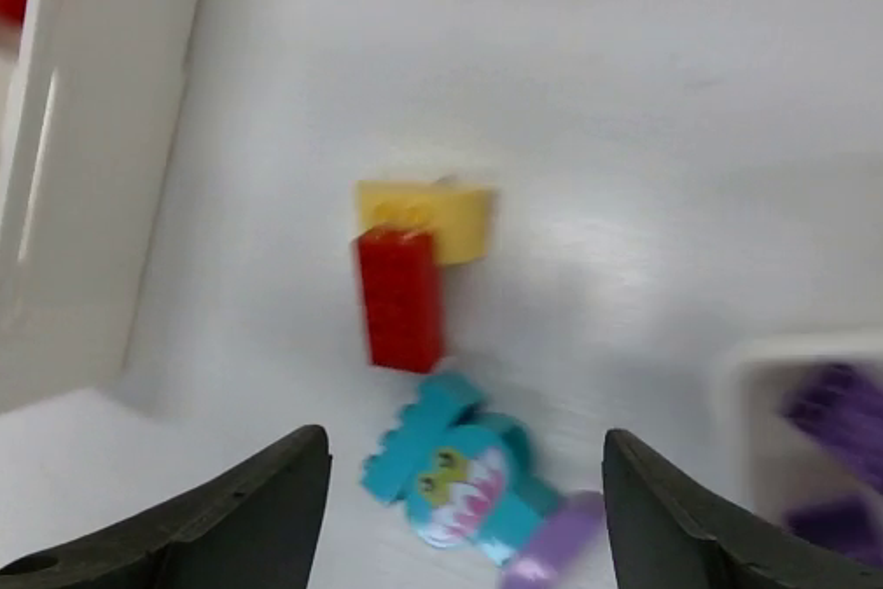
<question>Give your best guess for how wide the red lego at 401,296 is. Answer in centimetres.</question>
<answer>The red lego at 401,296: about 3.6 cm.</answer>
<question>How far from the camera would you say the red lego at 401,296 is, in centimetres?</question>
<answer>The camera is 30.4 cm from the red lego at 401,296.</answer>
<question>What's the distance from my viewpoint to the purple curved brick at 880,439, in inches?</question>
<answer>Estimated at 9.9 in.</answer>
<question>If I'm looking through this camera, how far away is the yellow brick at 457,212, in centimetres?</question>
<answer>About 30.3 cm from the camera.</answer>
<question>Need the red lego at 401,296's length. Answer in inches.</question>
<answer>2.6 in.</answer>
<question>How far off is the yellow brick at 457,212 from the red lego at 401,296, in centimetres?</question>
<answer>roughly 4.5 cm</answer>
